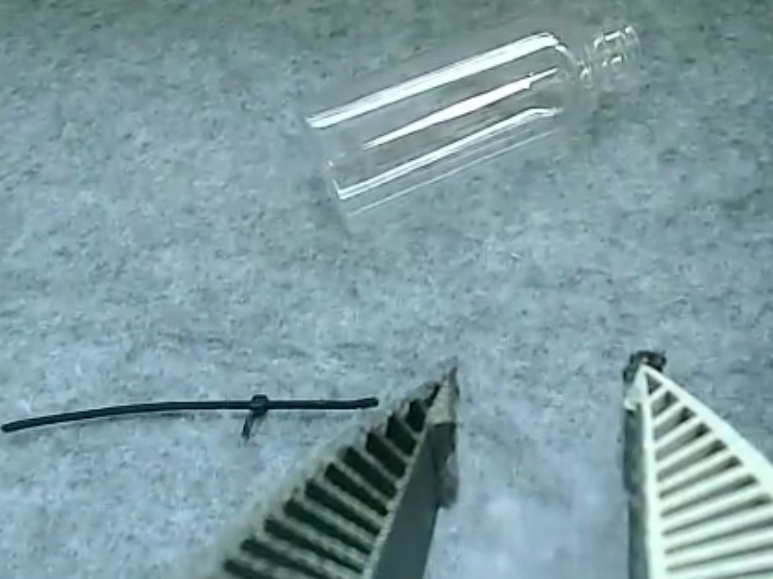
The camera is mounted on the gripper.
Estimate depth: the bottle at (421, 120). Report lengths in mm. Around 291 millimeters
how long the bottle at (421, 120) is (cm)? Around 12.4 centimeters
